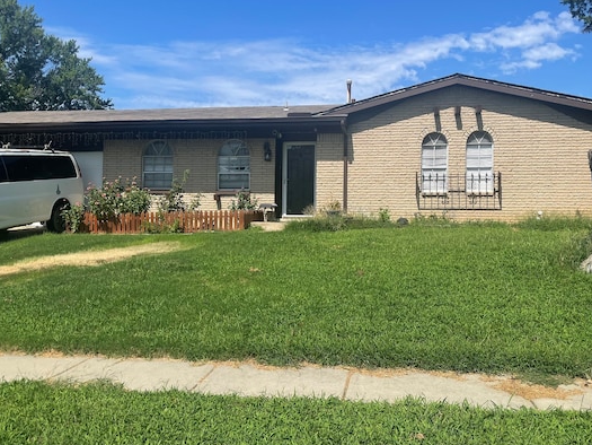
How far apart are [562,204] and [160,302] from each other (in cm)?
1136

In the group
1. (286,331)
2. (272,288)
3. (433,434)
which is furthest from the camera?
(272,288)

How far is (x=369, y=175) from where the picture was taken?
14032 millimetres

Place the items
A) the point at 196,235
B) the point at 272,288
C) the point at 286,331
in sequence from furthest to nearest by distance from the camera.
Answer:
the point at 196,235
the point at 272,288
the point at 286,331

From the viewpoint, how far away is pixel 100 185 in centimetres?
1570

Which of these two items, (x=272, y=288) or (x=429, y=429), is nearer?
(x=429, y=429)

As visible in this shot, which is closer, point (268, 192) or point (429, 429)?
point (429, 429)

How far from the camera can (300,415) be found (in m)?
3.21

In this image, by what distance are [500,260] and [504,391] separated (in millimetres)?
3658

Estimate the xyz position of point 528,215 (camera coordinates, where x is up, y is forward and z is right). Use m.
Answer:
(0.20, 13.21, 6.20)

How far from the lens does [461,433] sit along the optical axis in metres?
2.93

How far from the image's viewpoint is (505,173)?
13345 mm

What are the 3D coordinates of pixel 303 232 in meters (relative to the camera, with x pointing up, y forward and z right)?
(-0.22, 11.32, 0.18)

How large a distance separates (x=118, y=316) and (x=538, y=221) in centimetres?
1053

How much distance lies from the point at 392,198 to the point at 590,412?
1090cm

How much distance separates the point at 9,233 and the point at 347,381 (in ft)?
38.2

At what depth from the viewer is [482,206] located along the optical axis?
44.3ft

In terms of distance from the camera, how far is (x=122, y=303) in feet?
19.0

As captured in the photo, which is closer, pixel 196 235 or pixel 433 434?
pixel 433 434

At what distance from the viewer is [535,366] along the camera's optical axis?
13.2 feet

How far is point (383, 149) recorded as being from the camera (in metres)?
14.0

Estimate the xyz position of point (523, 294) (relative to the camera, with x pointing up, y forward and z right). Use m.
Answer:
(-0.81, 5.62, 2.58)

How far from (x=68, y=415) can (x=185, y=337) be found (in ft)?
5.06
